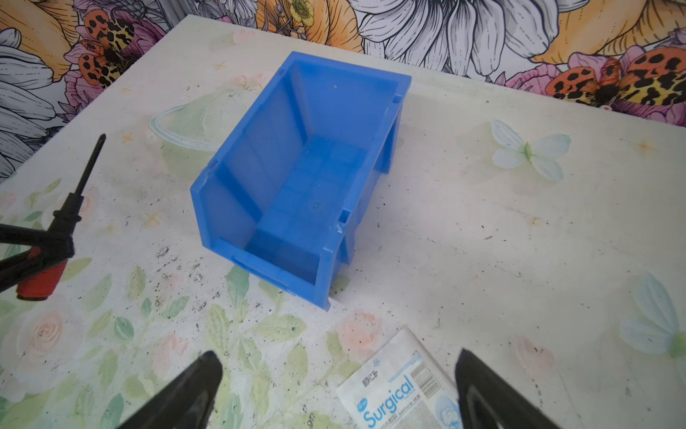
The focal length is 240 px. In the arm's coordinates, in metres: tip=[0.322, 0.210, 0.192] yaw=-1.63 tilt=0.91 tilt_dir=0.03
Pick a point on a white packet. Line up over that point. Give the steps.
White packet: at (398, 394)
Where the gripper would land: (354, 350)
Gap right in the picture ≈ 0.043 m
Gap up in the picture ≈ -0.037 m
Picture right, in the arm's axes = (cos(yaw), sin(yaw)) = (cos(-1.63), sin(-1.63)) = (-0.059, -0.998)
Picture up, in the arm's axes = (-sin(yaw), cos(yaw)) = (0.998, -0.059)
Move = gap right · picture right + gap up · picture up = 0.043 · (-0.059, -0.998) + (-0.037) · (0.998, -0.059) = (-0.039, -0.041) m
Goal = tip + move = (0.322, 0.210) + (-0.039, -0.041) = (0.283, 0.169) m
Length of the move = √((-0.039)² + (-0.041)²) = 0.057 m
Already lined up (within 0.02 m)? 0.057 ≥ 0.02, so no
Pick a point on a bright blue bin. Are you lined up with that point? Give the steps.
Bright blue bin: at (282, 190)
Where the gripper would land: (354, 350)
Gap right in the picture ≈ -0.097 m
Gap up in the picture ≈ 0.197 m
Picture right, in the arm's axes = (cos(yaw), sin(yaw)) = (cos(-1.63), sin(-1.63)) = (-0.059, -0.998)
Picture up, in the arm's axes = (-sin(yaw), cos(yaw)) = (0.998, -0.059)
Move = gap right · picture right + gap up · picture up = -0.097 · (-0.059, -0.998) + 0.197 · (0.998, -0.059) = (0.202, 0.085) m
Goal = tip + move = (0.322, 0.210) + (0.202, 0.085) = (0.524, 0.295) m
Length of the move = √(0.202² + 0.085²) = 0.219 m
Lined up (within 0.02 m)? 0.219 ≥ 0.02, so no
